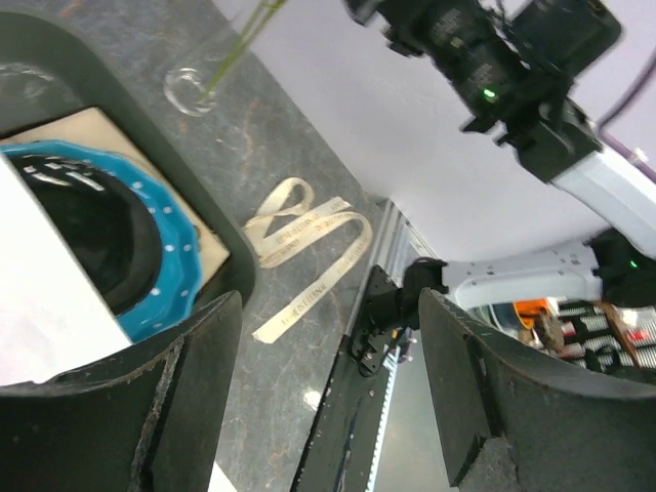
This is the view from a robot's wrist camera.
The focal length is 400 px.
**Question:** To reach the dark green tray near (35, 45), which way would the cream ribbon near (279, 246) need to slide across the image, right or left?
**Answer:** left

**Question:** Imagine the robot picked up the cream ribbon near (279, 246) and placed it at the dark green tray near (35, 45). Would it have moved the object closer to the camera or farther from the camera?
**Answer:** closer

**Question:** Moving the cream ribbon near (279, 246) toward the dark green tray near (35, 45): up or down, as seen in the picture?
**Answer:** up

